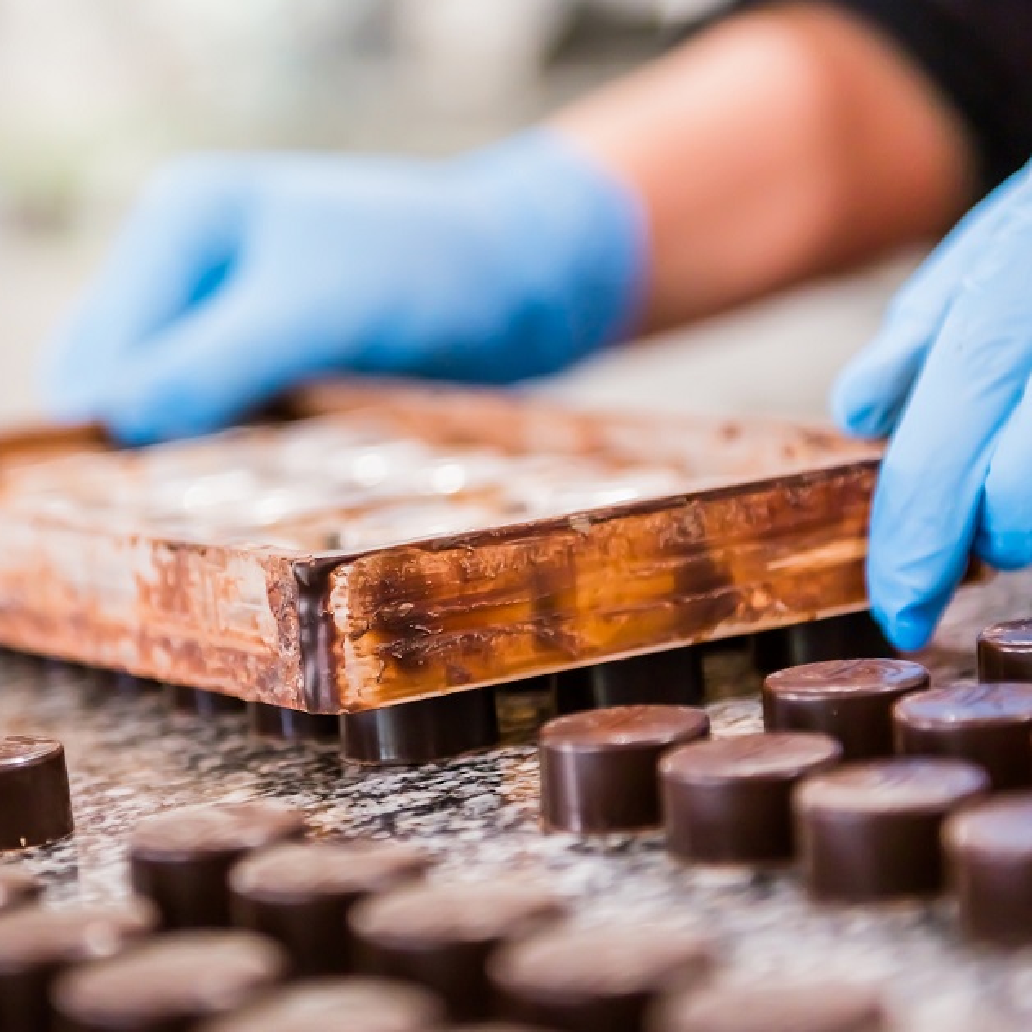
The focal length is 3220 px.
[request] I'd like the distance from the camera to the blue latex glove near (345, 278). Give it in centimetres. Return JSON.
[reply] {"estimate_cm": 81.0}
